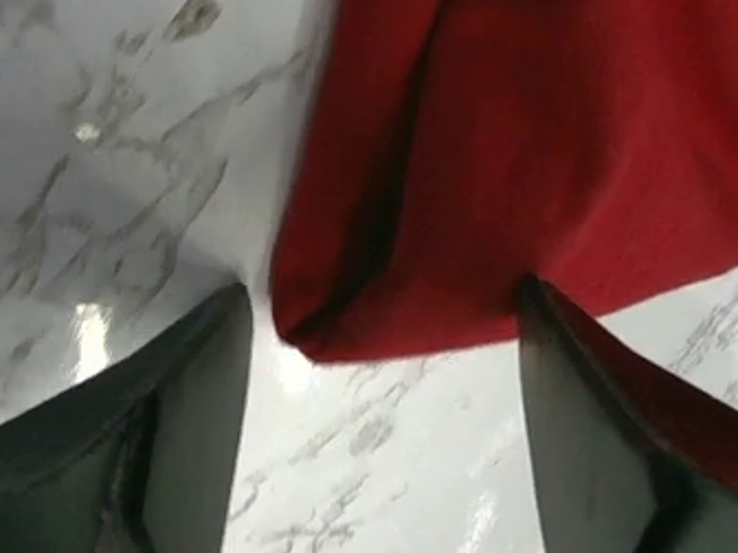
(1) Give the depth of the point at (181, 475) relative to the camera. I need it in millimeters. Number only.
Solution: 99
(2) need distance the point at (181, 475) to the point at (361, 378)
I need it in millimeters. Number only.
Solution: 94
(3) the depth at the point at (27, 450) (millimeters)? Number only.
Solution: 79
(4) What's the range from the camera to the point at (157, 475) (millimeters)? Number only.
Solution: 90
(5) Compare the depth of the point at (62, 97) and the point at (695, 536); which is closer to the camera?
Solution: point at (695, 536)
